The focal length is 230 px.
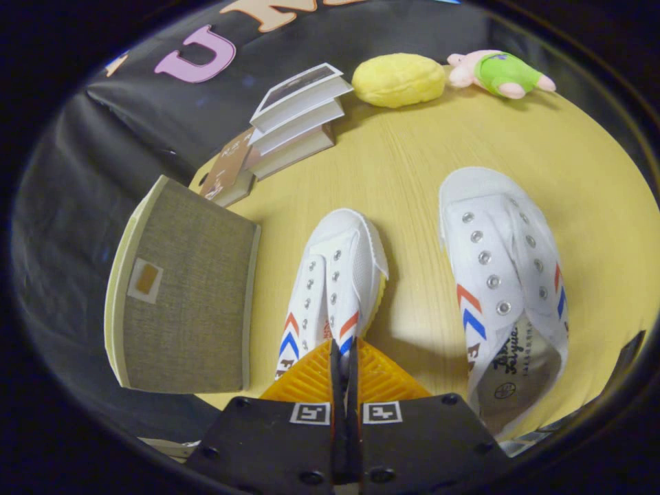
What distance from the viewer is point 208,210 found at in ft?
0.836

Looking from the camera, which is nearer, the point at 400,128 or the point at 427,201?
the point at 427,201

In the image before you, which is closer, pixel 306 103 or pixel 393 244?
pixel 393 244

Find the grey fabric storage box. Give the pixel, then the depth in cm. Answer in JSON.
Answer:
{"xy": [190, 296], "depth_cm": 20.9}

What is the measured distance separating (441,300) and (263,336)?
21.3 centimetres

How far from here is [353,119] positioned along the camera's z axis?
340mm

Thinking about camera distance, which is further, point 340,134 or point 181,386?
point 340,134

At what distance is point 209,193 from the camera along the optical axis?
437 millimetres

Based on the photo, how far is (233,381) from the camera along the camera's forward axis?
0.218 metres

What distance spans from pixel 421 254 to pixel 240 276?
22.6 centimetres

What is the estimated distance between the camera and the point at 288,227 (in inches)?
12.20

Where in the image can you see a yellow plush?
(399, 80)

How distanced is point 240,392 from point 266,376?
0.068 m

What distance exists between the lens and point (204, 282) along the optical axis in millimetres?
231

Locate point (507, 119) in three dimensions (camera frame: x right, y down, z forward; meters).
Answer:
(0.246, -0.216, 0.192)

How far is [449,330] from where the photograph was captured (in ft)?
0.518

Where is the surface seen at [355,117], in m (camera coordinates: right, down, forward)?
(0.040, -0.271, 0.342)

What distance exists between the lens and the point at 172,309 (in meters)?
0.182

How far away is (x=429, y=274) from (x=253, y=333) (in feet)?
0.753

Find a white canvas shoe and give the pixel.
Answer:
(337, 274)

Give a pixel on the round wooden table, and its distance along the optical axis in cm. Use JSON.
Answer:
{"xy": [410, 164], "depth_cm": 24.9}
